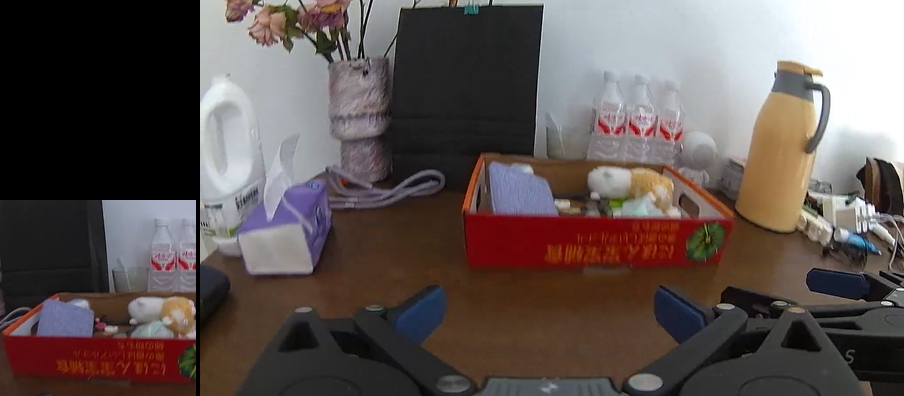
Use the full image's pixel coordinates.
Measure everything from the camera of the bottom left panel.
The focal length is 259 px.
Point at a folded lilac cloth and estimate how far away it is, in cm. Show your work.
Position in the image: (66, 321)
Endpoints: (39, 317), (93, 320)
Span in pixels = sqrt((93 - 39)**2 + (320 - 317)**2) = 54 px
True span ~ 9.9 cm
Distance = focal length * true span / span in pixels = 259 * 9.9 / 54 = 47.5 cm
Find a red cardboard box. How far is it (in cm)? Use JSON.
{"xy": [119, 362], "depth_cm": 34.3}
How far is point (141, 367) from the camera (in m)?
0.341
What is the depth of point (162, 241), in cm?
55.3
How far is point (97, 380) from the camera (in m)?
0.365
